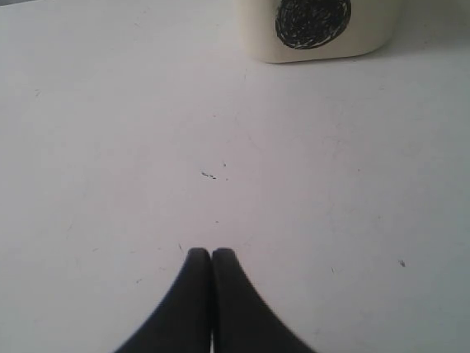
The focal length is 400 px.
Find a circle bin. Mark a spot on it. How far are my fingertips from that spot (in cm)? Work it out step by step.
Where the fingertips would meet: at (210, 277), depth ~ 12.0 cm
Circle bin: at (313, 23), depth ~ 36.0 cm
Forward = object depth - fingertip depth = 36.0 - 12.0 = 24.0 cm
Right of the fingertips ~ 9.4 cm
Down from the fingertips ~ -16.1 cm
Total distance = sqrt(forward**2 + right**2 + down**2) = sqrt(24.0**2 + 9.4**2 + (-16.1)**2) = 30.4 cm
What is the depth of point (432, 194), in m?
0.272
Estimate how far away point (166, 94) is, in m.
0.411
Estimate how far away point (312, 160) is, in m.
0.311
